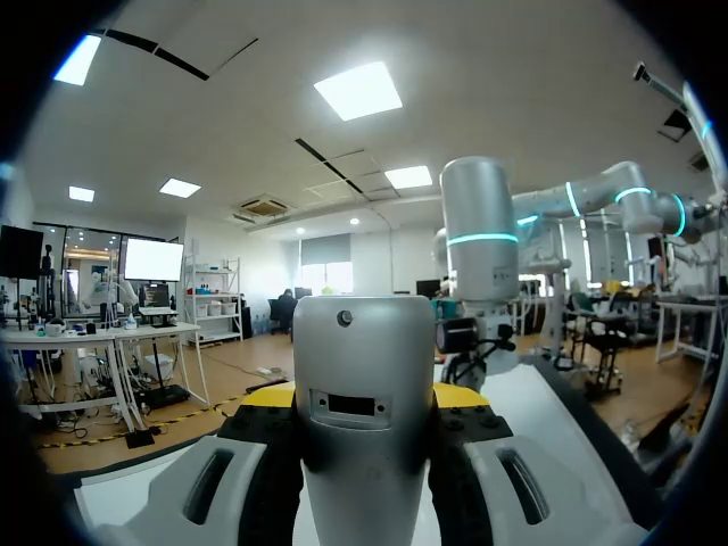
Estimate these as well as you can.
<question>Is the spot at pixel (x=322, y=172) or the spot at pixel (x=243, y=132) the nearer one? Format: JSON</question>
<answer>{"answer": "spot at pixel (x=243, y=132)"}</answer>
<question>Is the spot at pixel (x=393, y=151) or the spot at pixel (x=423, y=81) the nearer one? Format: JSON</question>
<answer>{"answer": "spot at pixel (x=423, y=81)"}</answer>
<question>Is the spot at pixel (x=493, y=124) or the spot at pixel (x=366, y=245) the nearer one? Format: JSON</question>
<answer>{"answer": "spot at pixel (x=493, y=124)"}</answer>
<question>Estimate the distance that separates the spot at pixel (x=423, y=81) and the spot at pixel (x=393, y=151). Use m. Format: JSON</question>
<answer>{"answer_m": 1.18}</answer>
<question>what depth is the spot at pixel (x=347, y=240) at
Use m. Format: JSON</question>
<answer>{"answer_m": 5.46}</answer>
<question>how far the spot at pixel (x=366, y=245) from the spot at pixel (x=493, y=124)
Use m. Format: JSON</question>
<answer>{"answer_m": 3.82}</answer>
